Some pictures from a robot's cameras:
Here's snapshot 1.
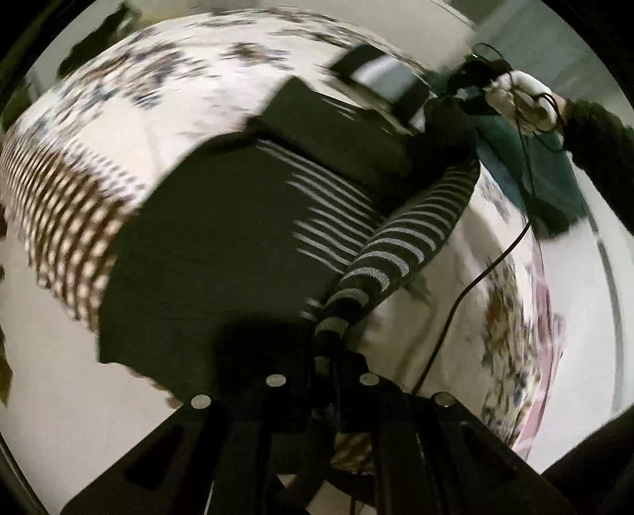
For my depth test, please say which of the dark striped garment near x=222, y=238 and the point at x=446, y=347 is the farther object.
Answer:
the point at x=446, y=347
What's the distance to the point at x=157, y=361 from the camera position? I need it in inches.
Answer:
7.6 inches
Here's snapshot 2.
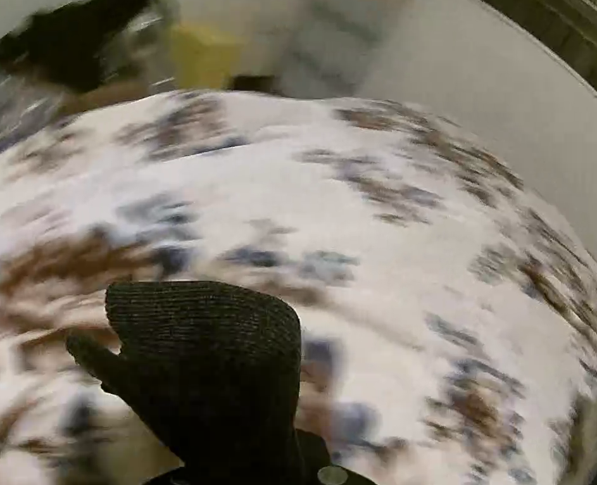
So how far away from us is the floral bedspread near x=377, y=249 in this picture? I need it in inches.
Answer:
18.3 inches
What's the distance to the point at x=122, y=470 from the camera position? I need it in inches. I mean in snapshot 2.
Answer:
7.4 inches
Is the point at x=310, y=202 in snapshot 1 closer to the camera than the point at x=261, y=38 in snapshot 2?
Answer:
yes
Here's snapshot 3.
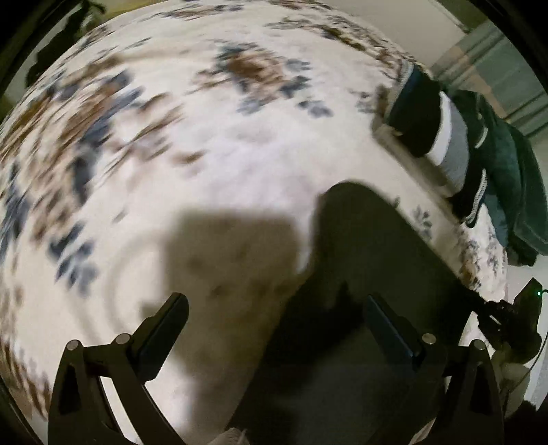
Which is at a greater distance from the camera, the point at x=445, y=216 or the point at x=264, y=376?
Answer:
the point at x=445, y=216
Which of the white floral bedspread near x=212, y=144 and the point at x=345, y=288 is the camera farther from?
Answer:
the white floral bedspread near x=212, y=144
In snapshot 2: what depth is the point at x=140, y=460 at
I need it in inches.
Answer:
7.8 inches
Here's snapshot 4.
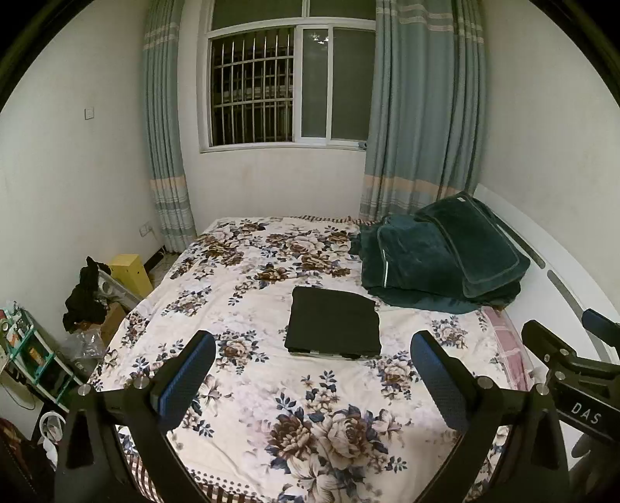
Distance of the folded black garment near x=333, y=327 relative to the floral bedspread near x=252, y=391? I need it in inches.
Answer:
13.4 inches
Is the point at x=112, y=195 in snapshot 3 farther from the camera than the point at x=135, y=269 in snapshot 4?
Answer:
no
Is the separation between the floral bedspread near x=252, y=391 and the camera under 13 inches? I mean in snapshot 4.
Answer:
no
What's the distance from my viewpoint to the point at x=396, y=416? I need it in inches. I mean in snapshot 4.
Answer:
22.1 inches
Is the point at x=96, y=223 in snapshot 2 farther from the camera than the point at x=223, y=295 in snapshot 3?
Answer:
yes
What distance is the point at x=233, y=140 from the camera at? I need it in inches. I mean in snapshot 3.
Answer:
7.6 inches
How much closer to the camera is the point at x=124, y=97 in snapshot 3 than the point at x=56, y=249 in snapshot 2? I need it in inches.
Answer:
4.2 inches
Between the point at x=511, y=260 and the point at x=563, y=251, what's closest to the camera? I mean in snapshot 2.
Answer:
the point at x=511, y=260
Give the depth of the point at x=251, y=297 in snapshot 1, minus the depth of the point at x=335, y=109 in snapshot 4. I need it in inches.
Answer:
-49.1 inches
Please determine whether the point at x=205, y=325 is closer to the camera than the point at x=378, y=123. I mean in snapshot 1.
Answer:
yes
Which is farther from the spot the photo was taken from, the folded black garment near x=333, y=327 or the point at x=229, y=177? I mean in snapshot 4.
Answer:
the point at x=229, y=177
